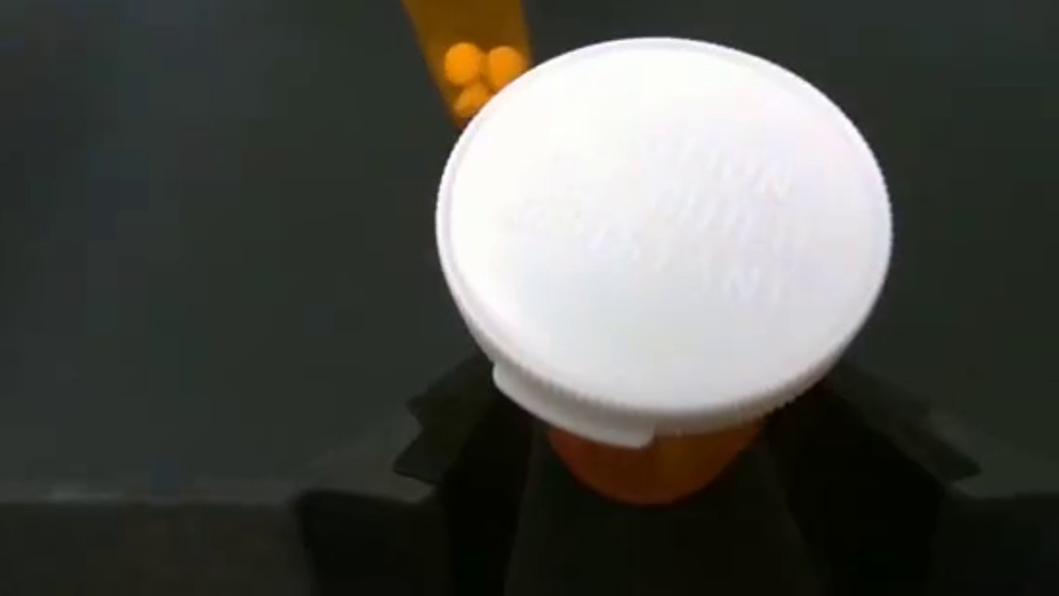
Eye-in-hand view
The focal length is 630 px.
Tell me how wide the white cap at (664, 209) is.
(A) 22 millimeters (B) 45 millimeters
B
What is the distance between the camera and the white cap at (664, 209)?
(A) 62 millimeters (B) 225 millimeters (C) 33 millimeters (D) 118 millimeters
A
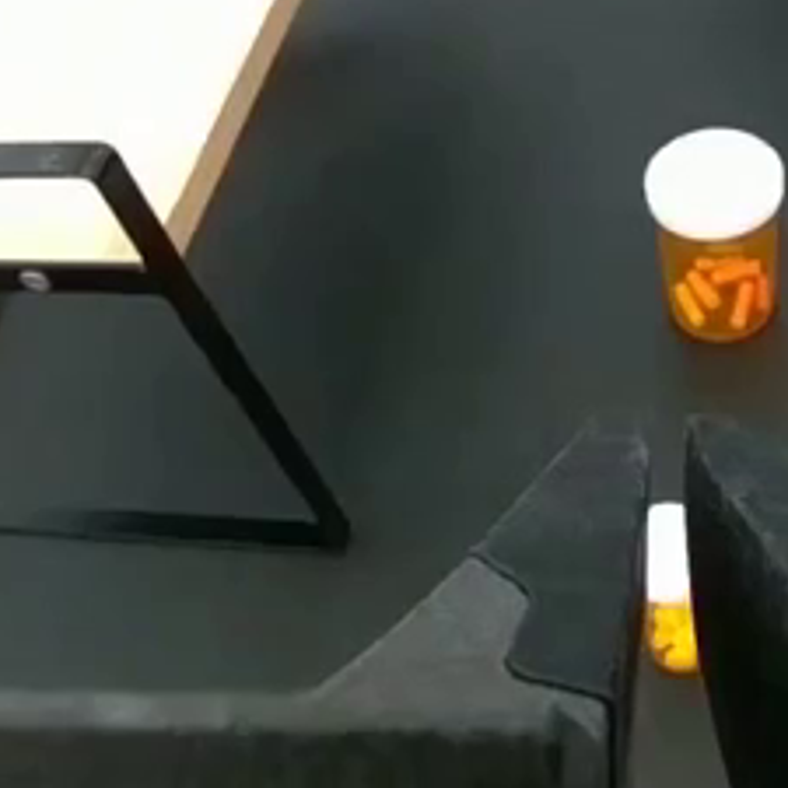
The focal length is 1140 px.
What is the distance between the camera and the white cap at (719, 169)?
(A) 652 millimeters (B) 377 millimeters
B
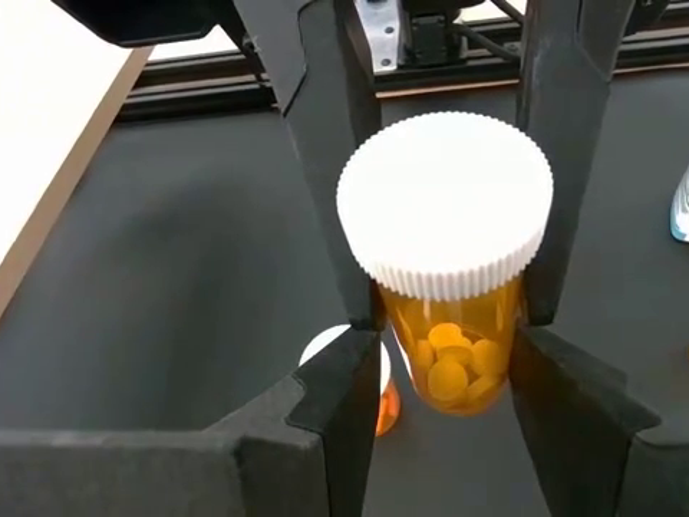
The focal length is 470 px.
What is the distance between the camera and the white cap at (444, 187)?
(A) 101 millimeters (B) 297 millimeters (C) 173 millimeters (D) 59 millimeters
D
